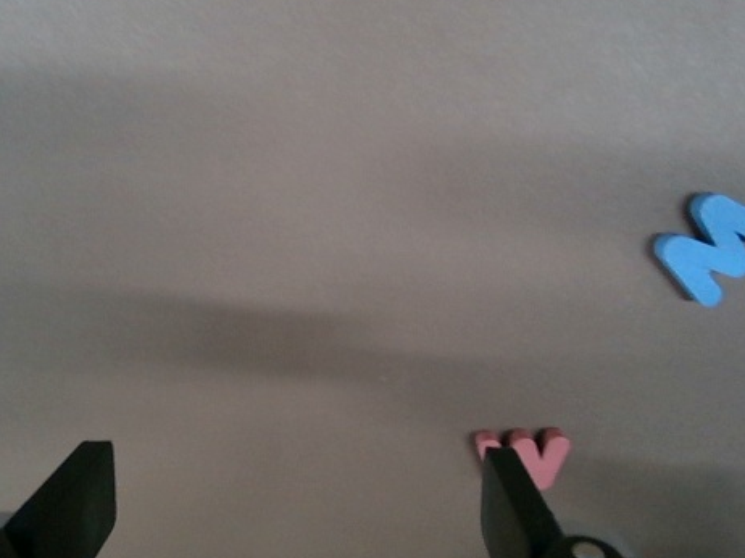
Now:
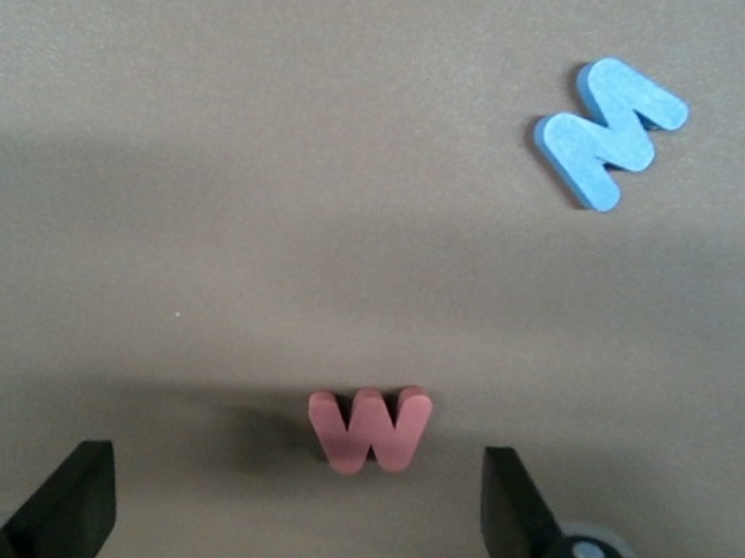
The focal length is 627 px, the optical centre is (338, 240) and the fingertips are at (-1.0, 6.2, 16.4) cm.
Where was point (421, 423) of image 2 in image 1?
[562, 455]
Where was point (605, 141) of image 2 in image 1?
[712, 255]
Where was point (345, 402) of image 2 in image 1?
[503, 439]
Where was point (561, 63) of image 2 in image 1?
[678, 194]
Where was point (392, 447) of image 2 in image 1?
[540, 473]
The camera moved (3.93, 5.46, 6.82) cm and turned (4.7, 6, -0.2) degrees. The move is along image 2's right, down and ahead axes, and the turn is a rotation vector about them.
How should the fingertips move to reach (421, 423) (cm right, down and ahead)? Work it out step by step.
Same point in image 1: (562, 455)
Lens distortion: small
Without the rotation = (562, 455) rotated by (-4.7, -6, 0.2) degrees = (495, 507)
Parallax in y = 507 − 423 = 84 px
Pixels from centre = 507 − 240 = 267 px
Depth = (focal length × move down − pixels from centre × move ahead) ÷ parallax = (627 × 5.46 − 267 × 6.82) ÷ 84 = (3423.42 − 1820.94) ÷ 84 = 1602.48 ÷ 84 = 19.1 cm
Right of the camera = (x − centre x) × depth ÷ focal length = (421 − 338) × 19.1 ÷ 627 = 2.5 cm
Down from the camera = (y − centre y) × depth ÷ focal length = (423 − 240) × 19.1 ÷ 627 = 5.6 cm
Offset = (right, down, depth) − fingertips = (2.5, 5.6, 19.1) − (-1.0, 6.2, 16.4) = (3.5, -0.6, 2.7) cm
Would the fingertips close on that exact spot? no
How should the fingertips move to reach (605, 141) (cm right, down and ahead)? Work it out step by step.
Same point in image 1: (712, 255)
Lens distortion: small
Without the rotation = (712, 255) rotated by (-4.7, -6, 0.2) degrees = (629, 306)
Parallax in y = 306 − 141 = 165 px
Pixels from centre = 306 − 240 = 66 px
Depth = (focal length × move down − pixels from centre × move ahead) ÷ parallax = (627 × 5.46 − 66 × 6.82) ÷ 165 = (3423.42 − 450.12) ÷ 165 = 2973.3 ÷ 165 = 18.0 cm
Right of the camera = (x − centre x) × depth ÷ focal length = (605 − 338) × 18.0 ÷ 627 = 7.7 cm
Down from the camera = (y − centre y) × depth ÷ focal length = (141 − 240) × 18.0 ÷ 627 = -2.8 cm
Offset = (right, down, depth) − fingertips = (7.7, -2.8, 18.0) − (-1.0, 6.2, 16.4) = (8.7, -9.0, 1.6) cm
Would the fingertips close on that exact spot? no
